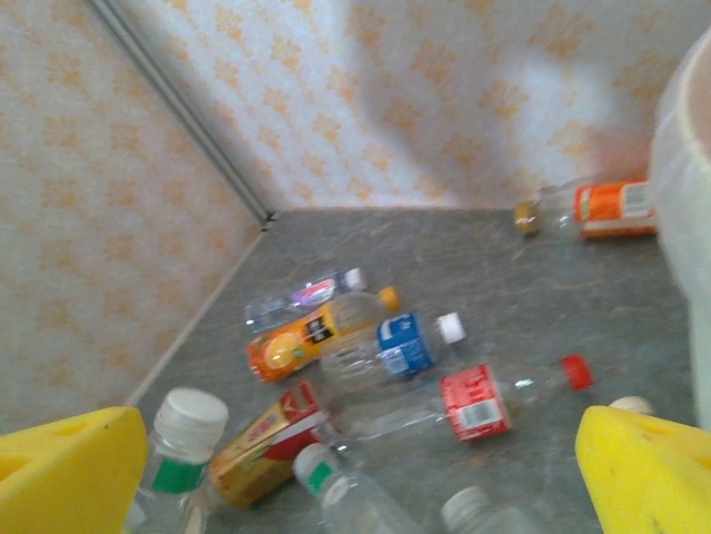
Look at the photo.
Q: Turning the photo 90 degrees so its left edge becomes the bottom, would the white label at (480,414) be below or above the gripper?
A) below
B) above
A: B) above
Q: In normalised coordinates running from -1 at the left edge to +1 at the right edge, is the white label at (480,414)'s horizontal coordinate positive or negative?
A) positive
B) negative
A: A) positive
